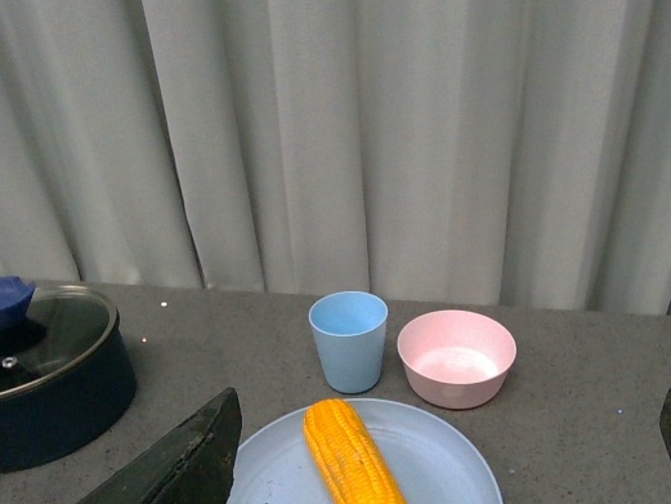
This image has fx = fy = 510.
Operator: sideways offset the corn vs gripper
No need to be exact. Tell me briefly.
Robot: Approximately 4cm to the left.
Operator: The corn — how far ahead of the fingertips along the approach axis? No need to be exact. Tell me briefly.
Robot: 18cm.
Operator: In the wrist-mounted camera's picture, how far above or below the tool's aim does the corn appear? No need to be exact. Tell me briefly.
Robot: Go 24cm down.
